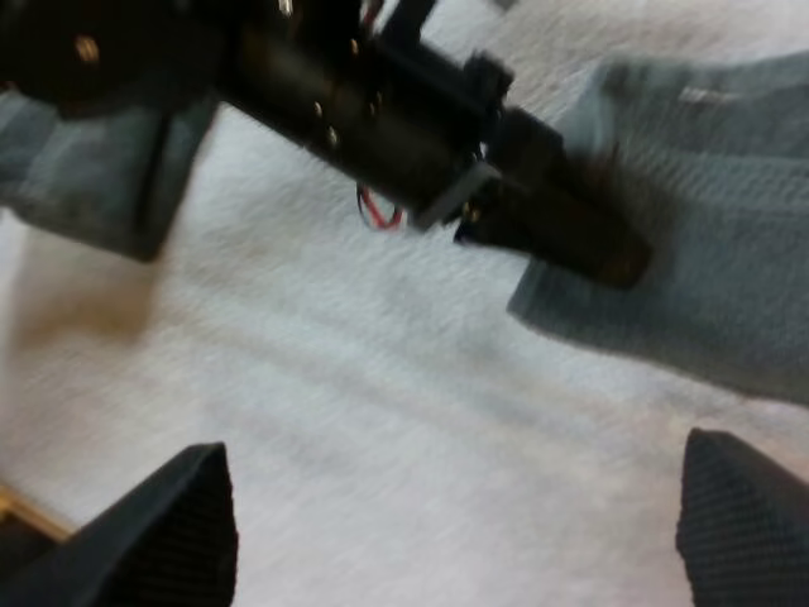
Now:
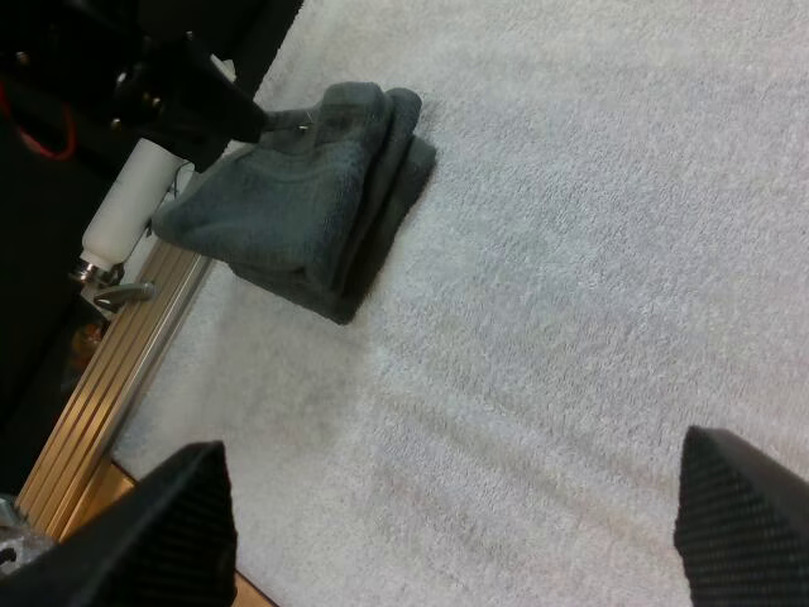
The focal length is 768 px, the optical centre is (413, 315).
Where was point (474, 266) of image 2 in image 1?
[278, 188]
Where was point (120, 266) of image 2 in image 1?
out of view
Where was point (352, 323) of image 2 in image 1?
[157, 260]
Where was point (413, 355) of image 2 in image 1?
[227, 287]
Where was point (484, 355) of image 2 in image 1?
[298, 277]
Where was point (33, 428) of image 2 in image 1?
out of view
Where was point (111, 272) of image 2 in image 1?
out of view
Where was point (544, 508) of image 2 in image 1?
[369, 415]
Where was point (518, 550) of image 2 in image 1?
[349, 458]
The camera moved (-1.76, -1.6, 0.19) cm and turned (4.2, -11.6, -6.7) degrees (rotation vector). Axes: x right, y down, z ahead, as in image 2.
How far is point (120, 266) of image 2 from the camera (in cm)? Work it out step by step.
Same point in image 1: out of view, so can't triangulate
Depth ≈ 117.1 cm
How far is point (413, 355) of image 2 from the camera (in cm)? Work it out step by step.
Same point in image 1: (227, 287)
Lens distortion: small
Without the rotation = (227, 287) rotated by (-4.2, 11.6, 6.7) degrees = (387, 331)
Disparity in x = 387 - 413 = -26 px
Pixels from centre = 387 - 413 = -26 px
Depth = (focal length · move right - pixels from centre · move ahead) / disparity = (768 · (-1.76) - (-26) · 0.19) / (-26) = (-1351.68 - (-4.94)) / (-26) = -1346.74 / (-26) = 51.8 cm
